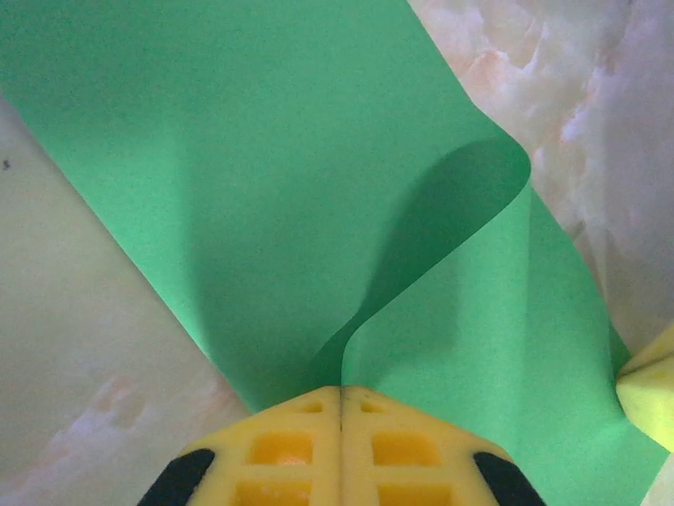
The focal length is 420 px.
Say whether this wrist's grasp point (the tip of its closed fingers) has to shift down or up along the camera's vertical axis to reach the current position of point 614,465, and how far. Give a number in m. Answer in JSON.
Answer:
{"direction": "down", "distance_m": 0.033}

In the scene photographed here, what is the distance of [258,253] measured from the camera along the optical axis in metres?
0.094

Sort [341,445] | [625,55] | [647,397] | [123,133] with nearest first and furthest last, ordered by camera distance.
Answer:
1. [341,445]
2. [123,133]
3. [647,397]
4. [625,55]

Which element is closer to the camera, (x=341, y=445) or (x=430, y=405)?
(x=341, y=445)

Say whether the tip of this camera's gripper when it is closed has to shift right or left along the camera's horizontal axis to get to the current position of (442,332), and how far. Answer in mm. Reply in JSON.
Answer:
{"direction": "right", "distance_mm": 25}

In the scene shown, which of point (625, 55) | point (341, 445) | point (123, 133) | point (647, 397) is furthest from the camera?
point (625, 55)

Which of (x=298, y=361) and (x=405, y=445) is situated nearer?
(x=405, y=445)

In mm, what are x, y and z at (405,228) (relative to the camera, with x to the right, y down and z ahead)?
(18, -6, 108)

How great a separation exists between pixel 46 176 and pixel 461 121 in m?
0.103

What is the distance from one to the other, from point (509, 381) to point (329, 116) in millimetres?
84

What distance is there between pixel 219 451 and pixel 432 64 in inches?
4.29

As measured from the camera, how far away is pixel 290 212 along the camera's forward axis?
0.098 metres

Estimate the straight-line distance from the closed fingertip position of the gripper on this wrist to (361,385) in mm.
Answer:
5

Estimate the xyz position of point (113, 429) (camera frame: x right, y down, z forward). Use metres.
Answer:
(-0.045, 0.035, 0.081)

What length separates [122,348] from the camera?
0.084m

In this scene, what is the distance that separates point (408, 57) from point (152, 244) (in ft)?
0.272

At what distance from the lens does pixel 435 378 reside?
0.332 ft

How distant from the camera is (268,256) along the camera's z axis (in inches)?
3.73

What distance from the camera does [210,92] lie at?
95 mm

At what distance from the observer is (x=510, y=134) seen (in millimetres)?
124

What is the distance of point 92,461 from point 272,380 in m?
0.038

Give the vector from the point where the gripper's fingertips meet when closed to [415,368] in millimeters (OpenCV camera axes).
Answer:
(18, -2, 5)

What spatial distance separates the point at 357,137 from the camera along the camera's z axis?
0.348 ft

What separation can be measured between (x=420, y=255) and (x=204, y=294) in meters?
0.054

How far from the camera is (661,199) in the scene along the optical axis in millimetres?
144

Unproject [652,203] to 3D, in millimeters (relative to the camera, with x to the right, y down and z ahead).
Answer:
(110, -17, 142)

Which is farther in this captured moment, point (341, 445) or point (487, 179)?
point (487, 179)
